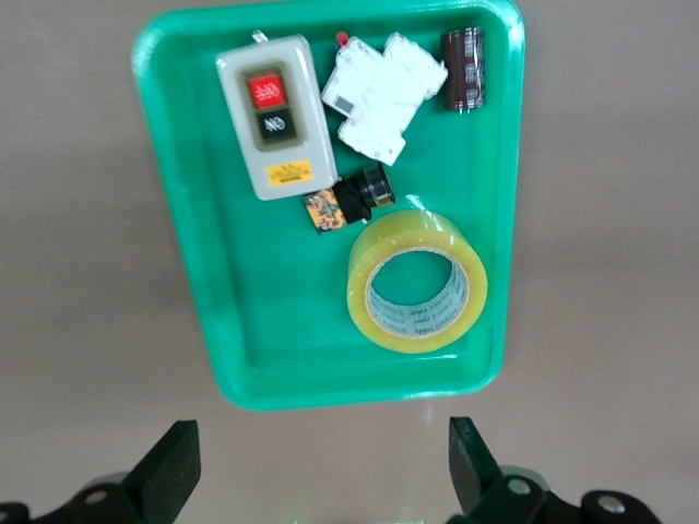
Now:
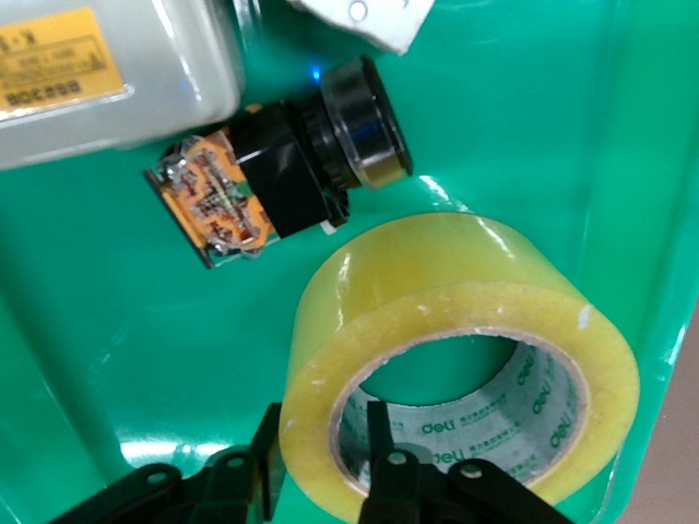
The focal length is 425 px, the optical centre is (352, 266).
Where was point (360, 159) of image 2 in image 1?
[376, 197]
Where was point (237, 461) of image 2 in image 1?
on the gripper
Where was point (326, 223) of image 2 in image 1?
[363, 219]
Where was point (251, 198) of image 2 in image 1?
[338, 209]
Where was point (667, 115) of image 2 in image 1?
[490, 181]
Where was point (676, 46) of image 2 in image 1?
[489, 158]
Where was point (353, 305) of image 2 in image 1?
[370, 243]
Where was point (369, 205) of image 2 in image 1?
[379, 214]
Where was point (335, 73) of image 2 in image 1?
[368, 168]
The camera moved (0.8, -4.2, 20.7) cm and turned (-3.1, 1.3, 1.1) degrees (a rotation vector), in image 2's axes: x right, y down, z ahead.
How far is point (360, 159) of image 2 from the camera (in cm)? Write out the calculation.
Same point in image 1: (376, 197)
Lens distortion: small
With the camera's turn undone = (376, 197) rotated by (3.1, -1.3, -1.1) degrees = (365, 173)
Disparity in y = 173 - 159 = 14 px
Pixels from centre = 173 - 266 = -93 px
Depth = (focal length * move down - pixels from centre * move ahead) / disparity = (425 * (-4.2) - (-93) * 20.7) / 14 = (-1785 - (-1925.1)) / 14 = 140.1 / 14 = 10.0 cm
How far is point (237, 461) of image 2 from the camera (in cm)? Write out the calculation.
Same point in image 1: it moves with the camera, so can't triangulate
Depth by eye: about 11.7 cm
